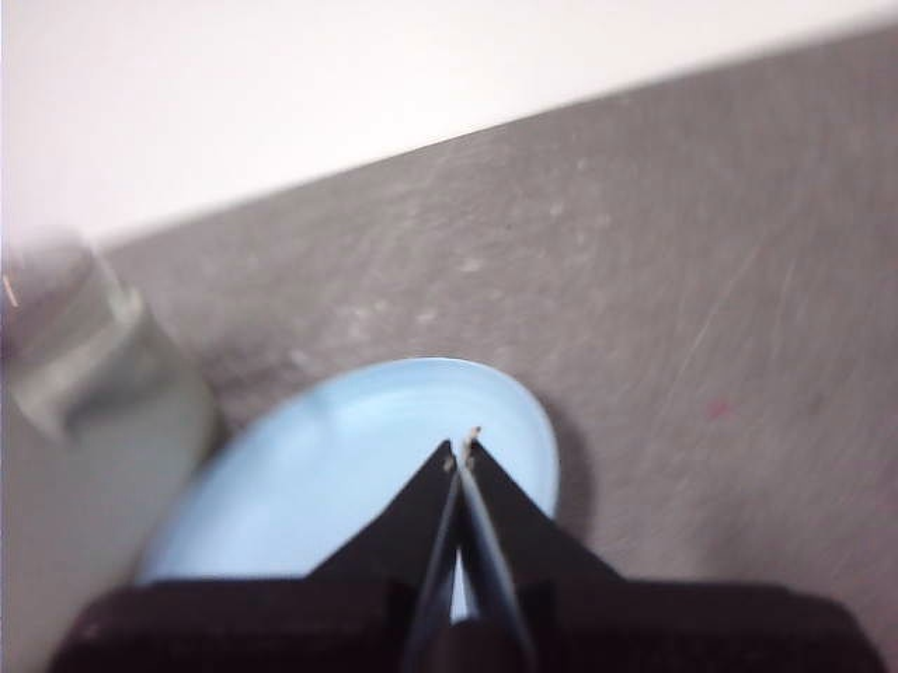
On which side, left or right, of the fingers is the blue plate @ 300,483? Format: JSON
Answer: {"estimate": "left"}
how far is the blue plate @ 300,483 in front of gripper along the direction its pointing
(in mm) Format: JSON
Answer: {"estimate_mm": 173}
